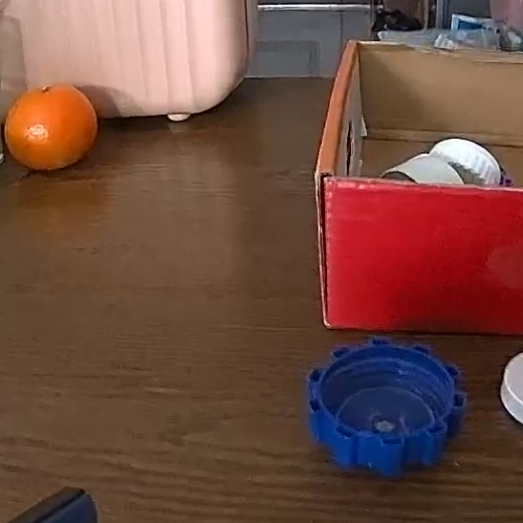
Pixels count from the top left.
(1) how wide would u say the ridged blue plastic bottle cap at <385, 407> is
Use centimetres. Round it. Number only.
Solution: 5
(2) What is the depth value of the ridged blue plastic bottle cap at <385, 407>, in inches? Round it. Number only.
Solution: 10
